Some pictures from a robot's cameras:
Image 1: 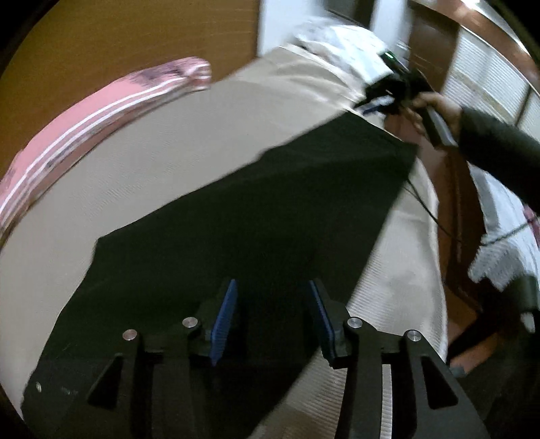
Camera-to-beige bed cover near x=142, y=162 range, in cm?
28.1 centimetres
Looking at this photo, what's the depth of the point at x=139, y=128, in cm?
34.5 centimetres
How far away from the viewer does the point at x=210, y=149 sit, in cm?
30.4 centimetres
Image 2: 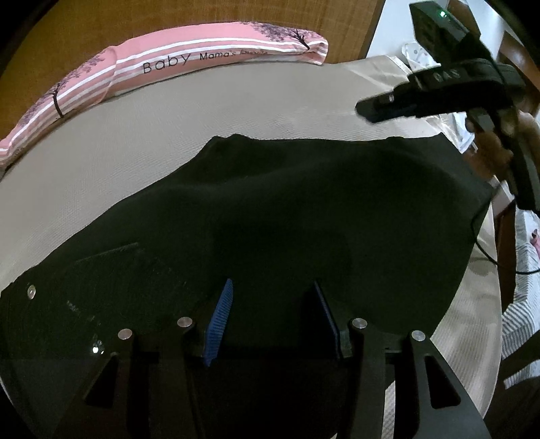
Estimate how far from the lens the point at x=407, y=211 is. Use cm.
16.0 centimetres
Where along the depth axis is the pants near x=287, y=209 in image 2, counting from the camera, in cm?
13.9 centimetres
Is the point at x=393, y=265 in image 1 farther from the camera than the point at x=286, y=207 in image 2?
yes
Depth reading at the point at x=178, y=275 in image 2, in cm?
11.1 centimetres
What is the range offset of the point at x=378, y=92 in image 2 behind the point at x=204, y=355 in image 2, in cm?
35.0 centimetres
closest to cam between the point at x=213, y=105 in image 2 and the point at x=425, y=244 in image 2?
the point at x=425, y=244 in image 2
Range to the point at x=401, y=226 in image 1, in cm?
23.5 centimetres
